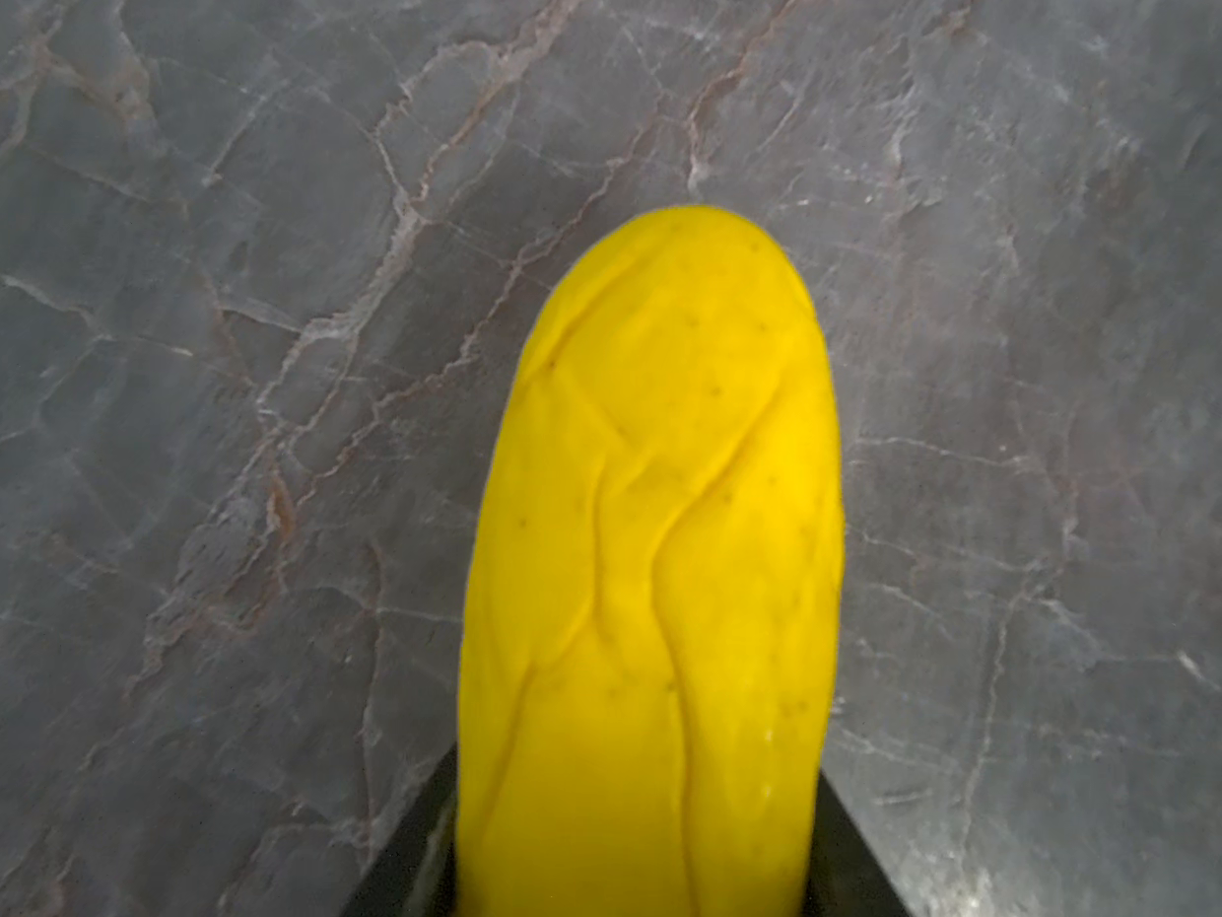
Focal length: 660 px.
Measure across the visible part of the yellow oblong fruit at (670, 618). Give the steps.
Physical size ≈ 4.2 cm
Opposite edges: (466, 605), (836, 629)
Size in the image = √((836 - 466)² + (629 - 605)²) = 371 px
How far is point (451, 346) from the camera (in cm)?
12.1
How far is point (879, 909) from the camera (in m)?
0.064
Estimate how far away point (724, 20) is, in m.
0.129
